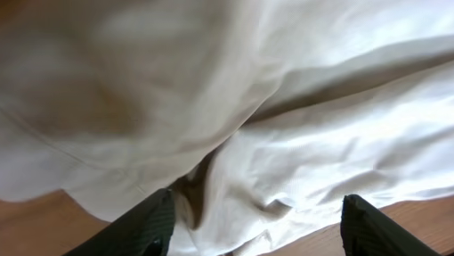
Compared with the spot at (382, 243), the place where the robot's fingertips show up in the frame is higher.
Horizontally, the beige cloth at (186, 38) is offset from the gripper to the left.
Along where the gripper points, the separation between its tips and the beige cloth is 6.8 centimetres.
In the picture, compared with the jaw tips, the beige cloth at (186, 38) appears higher.
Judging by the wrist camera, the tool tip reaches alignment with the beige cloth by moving up.
